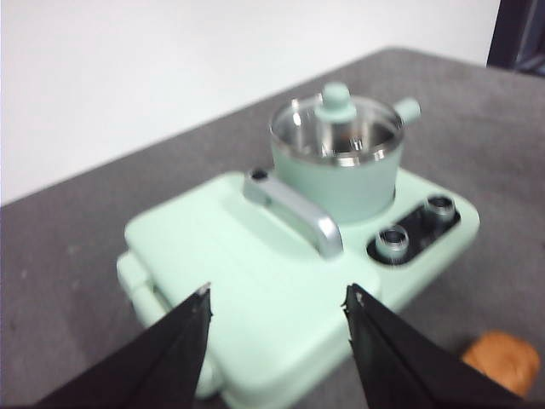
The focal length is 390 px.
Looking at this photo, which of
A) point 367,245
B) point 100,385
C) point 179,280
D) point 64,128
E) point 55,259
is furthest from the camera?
point 64,128

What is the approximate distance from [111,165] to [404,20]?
90.6cm

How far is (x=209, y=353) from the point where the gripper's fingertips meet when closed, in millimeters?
217

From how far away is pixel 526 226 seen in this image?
0.512m

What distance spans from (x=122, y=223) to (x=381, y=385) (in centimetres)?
54.8

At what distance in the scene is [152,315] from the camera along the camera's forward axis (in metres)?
0.357

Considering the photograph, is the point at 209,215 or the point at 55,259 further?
the point at 55,259

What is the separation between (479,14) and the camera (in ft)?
4.494

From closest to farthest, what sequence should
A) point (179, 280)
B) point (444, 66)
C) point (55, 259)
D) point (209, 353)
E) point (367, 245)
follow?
point (209, 353)
point (179, 280)
point (367, 245)
point (55, 259)
point (444, 66)

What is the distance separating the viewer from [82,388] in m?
0.071

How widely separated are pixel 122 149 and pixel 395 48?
788mm

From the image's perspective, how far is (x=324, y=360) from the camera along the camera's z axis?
0.328m

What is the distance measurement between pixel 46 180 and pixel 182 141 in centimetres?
24.5

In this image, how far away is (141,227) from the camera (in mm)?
429

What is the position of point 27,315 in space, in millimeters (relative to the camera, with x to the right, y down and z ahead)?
(-293, 129, 453)

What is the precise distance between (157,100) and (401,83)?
54.7cm

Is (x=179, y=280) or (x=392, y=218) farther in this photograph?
(x=392, y=218)

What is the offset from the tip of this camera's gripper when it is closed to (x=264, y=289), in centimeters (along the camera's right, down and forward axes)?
(-1.4, 4.7, 22.6)

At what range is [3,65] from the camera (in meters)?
0.565

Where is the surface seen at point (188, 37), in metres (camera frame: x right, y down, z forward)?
(-0.169, -0.315, 0.728)

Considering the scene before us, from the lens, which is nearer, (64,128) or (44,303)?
(44,303)

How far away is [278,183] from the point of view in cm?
41.0

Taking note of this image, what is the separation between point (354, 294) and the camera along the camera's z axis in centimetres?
11.1

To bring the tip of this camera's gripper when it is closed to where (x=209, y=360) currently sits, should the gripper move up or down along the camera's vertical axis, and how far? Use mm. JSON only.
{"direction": "down", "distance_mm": 94}

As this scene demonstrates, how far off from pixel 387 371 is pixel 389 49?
1140mm

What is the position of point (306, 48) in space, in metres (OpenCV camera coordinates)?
(0.065, -0.374, 0.929)

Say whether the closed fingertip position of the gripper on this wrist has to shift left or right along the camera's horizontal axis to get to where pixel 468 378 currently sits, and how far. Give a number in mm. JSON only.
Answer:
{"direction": "right", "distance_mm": 34}
